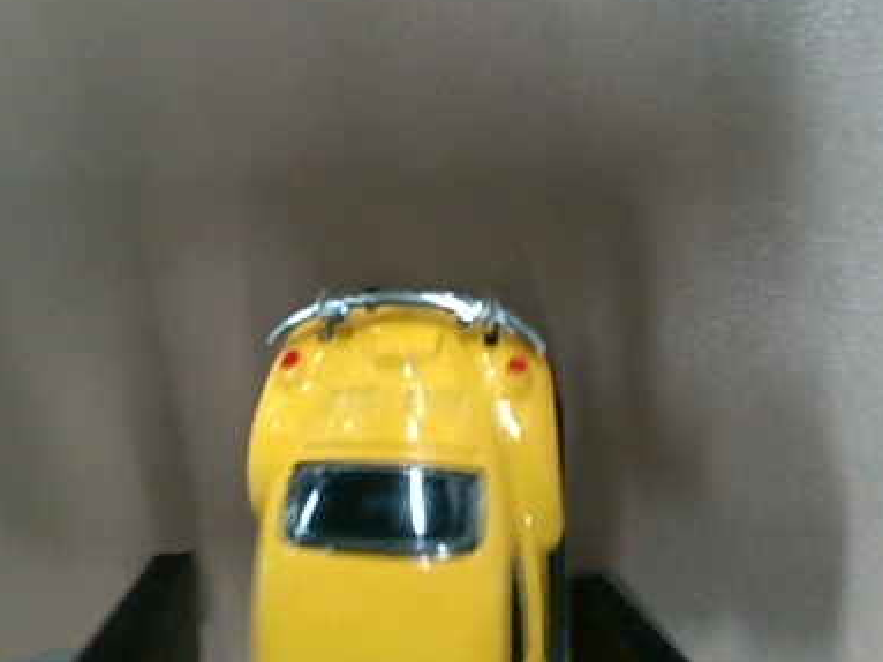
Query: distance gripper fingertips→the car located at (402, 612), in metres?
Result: The Euclidean distance from the gripper fingertips to the car located at (402, 612) is 0.060 metres.
